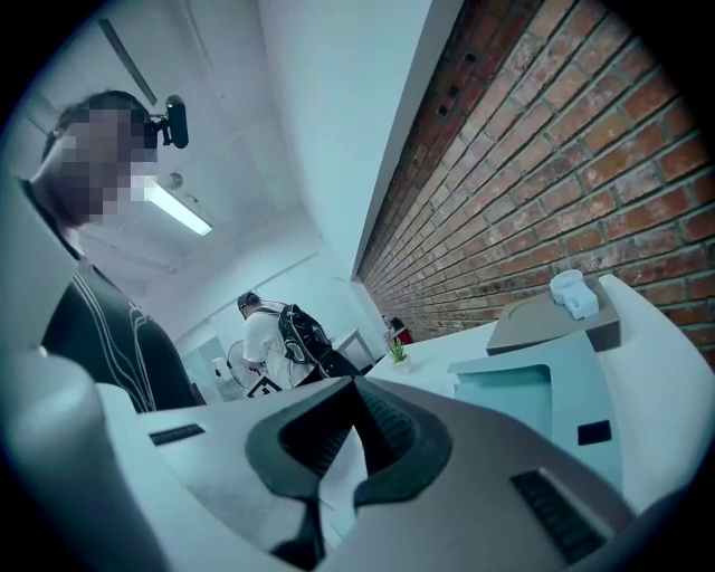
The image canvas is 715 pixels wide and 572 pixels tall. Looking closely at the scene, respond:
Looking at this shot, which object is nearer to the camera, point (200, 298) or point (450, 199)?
point (450, 199)

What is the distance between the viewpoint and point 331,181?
108.9 cm

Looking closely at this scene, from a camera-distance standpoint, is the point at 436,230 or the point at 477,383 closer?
the point at 477,383

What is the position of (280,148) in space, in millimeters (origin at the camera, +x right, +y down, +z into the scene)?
(-920, -1678, 1572)

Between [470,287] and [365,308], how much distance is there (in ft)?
6.149

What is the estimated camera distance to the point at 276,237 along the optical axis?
2.610 m

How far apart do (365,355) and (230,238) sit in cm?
300.9

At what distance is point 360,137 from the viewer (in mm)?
556

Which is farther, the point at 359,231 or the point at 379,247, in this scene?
the point at 379,247

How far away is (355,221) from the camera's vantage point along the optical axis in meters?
1.110

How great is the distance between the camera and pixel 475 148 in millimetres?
341

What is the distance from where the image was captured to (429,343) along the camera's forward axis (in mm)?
557

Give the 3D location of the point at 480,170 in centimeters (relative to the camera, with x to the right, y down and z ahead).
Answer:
(36.1, -34.6, 37.0)

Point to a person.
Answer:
(268, 334)

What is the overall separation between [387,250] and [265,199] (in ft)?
7.164

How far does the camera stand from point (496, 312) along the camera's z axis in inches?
22.43

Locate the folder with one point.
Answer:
(559, 384)

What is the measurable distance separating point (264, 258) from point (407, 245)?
243.8 centimetres

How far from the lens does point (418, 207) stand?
707mm
